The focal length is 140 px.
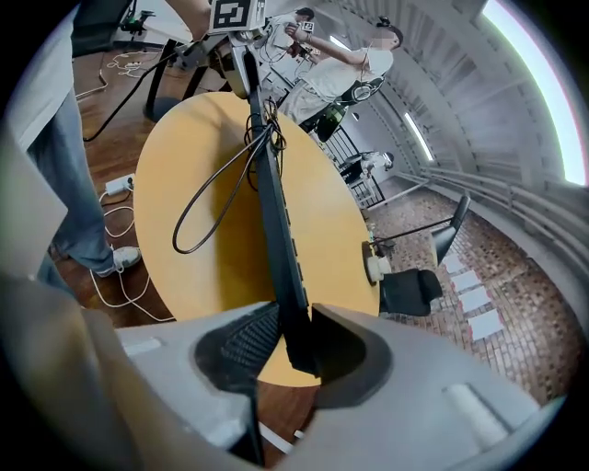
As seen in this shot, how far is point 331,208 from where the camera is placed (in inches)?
19.02

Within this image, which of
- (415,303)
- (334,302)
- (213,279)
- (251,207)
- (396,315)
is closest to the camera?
(213,279)

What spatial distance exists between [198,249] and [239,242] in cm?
5.4

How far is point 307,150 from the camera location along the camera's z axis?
0.562 m

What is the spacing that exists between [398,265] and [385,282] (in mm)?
901

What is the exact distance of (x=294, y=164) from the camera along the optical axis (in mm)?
391

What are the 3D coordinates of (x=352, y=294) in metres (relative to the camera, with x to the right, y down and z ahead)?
(0.163, 0.179, 0.366)

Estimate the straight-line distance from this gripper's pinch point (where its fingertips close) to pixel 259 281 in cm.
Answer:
8.1

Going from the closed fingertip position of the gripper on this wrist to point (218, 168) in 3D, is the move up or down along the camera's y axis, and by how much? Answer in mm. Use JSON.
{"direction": "up", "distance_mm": 152}

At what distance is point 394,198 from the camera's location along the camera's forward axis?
4040 millimetres

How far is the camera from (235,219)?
18.3cm

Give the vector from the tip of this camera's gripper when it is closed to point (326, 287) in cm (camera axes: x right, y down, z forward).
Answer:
(7.1, 6.3, 17.5)

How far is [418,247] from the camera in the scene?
1790 millimetres

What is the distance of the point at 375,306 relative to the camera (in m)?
0.491

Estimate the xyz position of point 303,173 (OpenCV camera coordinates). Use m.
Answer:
(0.021, -0.187, 0.416)

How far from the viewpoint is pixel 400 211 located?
3.231 metres

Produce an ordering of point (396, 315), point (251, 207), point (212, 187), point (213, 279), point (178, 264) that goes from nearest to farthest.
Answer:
1. point (178, 264)
2. point (213, 279)
3. point (212, 187)
4. point (251, 207)
5. point (396, 315)

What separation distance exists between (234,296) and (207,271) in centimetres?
4.1

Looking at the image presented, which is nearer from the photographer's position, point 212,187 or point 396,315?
point 212,187

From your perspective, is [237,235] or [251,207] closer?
[237,235]

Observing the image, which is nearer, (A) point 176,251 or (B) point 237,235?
(A) point 176,251

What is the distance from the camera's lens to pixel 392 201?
4.177m

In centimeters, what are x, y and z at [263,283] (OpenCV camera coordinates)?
(-4.4, 6.9, 17.9)

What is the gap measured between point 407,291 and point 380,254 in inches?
16.67

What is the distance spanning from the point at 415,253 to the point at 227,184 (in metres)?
2.514

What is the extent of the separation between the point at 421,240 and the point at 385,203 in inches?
115.64

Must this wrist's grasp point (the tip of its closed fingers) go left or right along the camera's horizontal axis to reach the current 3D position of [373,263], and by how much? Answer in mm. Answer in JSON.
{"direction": "right", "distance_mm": 329}
